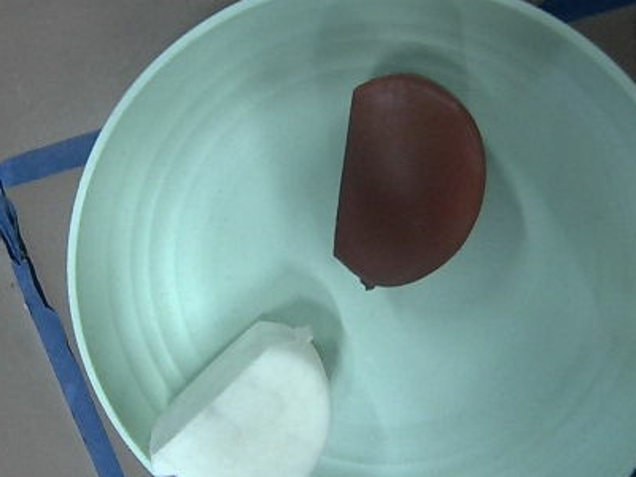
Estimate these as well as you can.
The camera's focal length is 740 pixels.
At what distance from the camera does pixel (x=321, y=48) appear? approx. 227 millimetres
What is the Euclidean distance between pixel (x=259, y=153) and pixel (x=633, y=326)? approx. 134 millimetres
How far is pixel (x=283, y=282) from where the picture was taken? approx. 256 millimetres
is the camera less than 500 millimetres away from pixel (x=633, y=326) yes
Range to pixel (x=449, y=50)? approx. 221 millimetres
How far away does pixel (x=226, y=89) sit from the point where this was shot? approx. 233 millimetres
